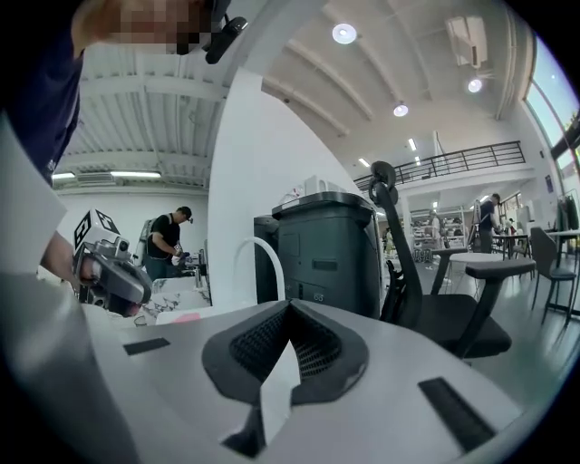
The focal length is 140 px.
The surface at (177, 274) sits 128.7 cm from the camera.
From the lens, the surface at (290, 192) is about 79.1 cm away.
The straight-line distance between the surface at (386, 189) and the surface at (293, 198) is 50.2 cm.
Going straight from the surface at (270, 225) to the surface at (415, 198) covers 567.7 cm.
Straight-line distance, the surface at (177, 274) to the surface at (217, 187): 133.8 cm.
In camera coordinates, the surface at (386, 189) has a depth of 39.4 cm.
